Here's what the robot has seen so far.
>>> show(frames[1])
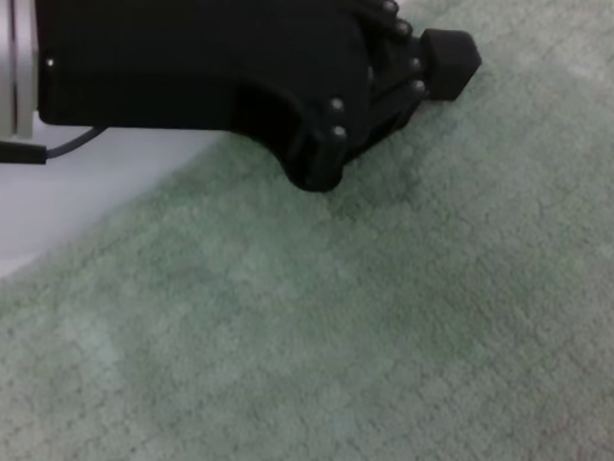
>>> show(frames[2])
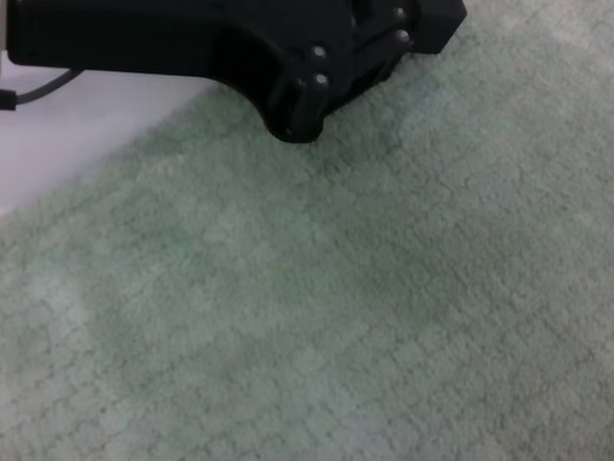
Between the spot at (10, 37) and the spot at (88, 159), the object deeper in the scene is the spot at (88, 159).
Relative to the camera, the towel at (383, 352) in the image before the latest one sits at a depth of 22.5 cm.
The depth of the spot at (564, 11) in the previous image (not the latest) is 27.9 cm.
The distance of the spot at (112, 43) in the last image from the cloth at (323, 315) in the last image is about 9.9 cm.
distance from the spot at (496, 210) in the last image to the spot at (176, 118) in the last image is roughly 11.4 cm
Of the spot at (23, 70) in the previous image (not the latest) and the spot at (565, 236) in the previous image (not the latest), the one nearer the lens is the spot at (23, 70) in the previous image (not the latest).
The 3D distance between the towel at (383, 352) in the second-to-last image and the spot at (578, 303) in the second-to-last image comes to 6.1 cm.
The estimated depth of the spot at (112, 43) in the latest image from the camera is 19.4 cm.
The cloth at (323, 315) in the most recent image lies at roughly 22.3 cm from the camera.
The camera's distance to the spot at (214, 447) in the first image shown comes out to 21.6 cm.
